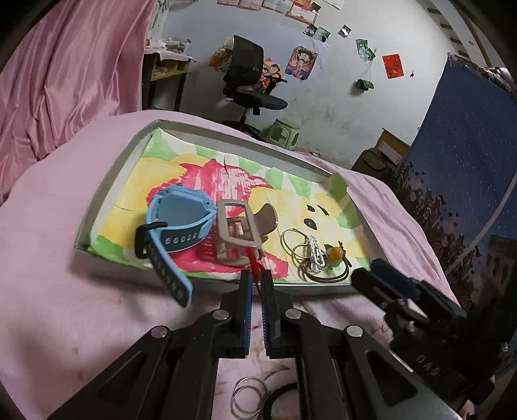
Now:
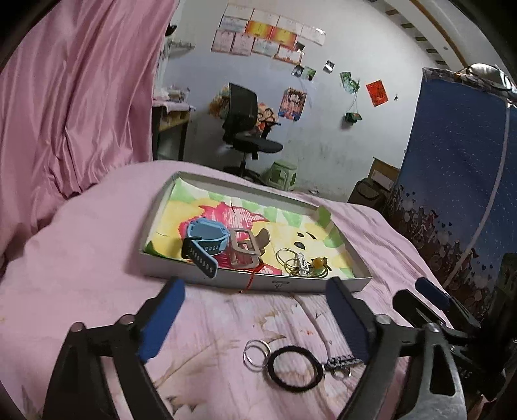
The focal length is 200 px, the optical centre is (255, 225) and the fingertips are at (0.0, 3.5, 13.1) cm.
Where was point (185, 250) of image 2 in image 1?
[141, 246]
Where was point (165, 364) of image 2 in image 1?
out of view
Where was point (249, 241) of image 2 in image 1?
[246, 218]
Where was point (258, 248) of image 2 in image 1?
[257, 233]
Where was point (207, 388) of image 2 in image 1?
out of view
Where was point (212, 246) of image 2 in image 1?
[186, 235]
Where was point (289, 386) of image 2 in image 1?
out of view
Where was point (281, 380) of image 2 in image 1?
out of view
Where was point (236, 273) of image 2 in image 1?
[220, 283]
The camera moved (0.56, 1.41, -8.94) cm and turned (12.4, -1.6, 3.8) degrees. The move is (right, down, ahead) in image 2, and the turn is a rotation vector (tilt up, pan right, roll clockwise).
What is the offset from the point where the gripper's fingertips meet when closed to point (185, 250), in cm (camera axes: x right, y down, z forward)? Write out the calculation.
Match in image 1: (141, 246)
Lens distortion: large, but it mostly cancels out here
Corrected for the turn = (141, 246) rotated by (-12.4, 1.6, -3.8) degrees = (146, 299)
Parallax in y = 299 - 250 = 49 px
Pixels from centre = 299 - 225 = 74 px
Depth = (focal length × move down - pixels from centre × move ahead) / parallax = (200 × 1.41 - 74 × (-8.94)) / 49 = (282 - (-661.56)) / 49 = 943.56 / 49 = 19.3 cm
Right of the camera ≈ -7.1 cm
Down from the camera ≈ 2.6 cm
From the fingertips = (right, down, depth) - fingertips = (-7.1, 2.6, 19.3) - (0.0, 3.5, 13.1) = (-7.1, -0.9, 6.2) cm
Would the fingertips close on that exact spot? no
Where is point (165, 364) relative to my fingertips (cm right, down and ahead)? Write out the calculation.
Match in image 1: out of view, so can't triangulate
Depth ≈ 11.3 cm
Right of the camera ≈ -6.9 cm
Down from the camera ≈ 10.7 cm
From the fingertips = (right, down, depth) - fingertips = (-6.9, 10.7, 11.3) - (0.0, 3.5, 13.1) = (-6.9, 7.2, -1.8) cm
Would the fingertips close on that exact spot? no
